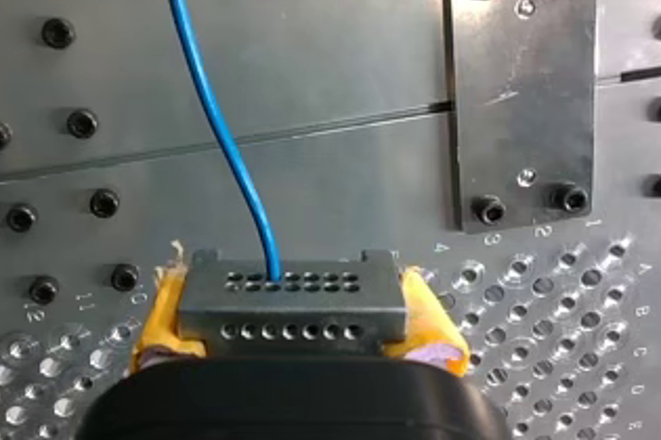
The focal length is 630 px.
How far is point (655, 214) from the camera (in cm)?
24.8
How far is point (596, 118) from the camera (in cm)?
23.2
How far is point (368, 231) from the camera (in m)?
0.242
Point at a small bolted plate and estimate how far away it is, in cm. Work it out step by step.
Position in the image: (521, 84)
Endpoints: (450, 84), (592, 84)
Apparent size = 592 - 450 = 142 px
Real size ≈ 5.0 cm
Depth = focal length · real size / apparent size = 630 · 5.0 / 142 = 22.2 cm
